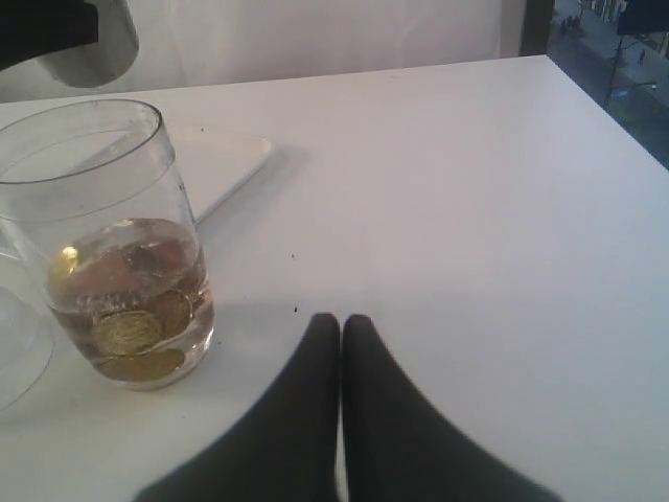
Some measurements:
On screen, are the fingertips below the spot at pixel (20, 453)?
No.

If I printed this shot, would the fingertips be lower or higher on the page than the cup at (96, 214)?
The fingertips are lower in the shot.

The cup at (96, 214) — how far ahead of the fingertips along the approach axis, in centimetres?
11.0 cm.

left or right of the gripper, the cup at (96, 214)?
Left, judging by the image.

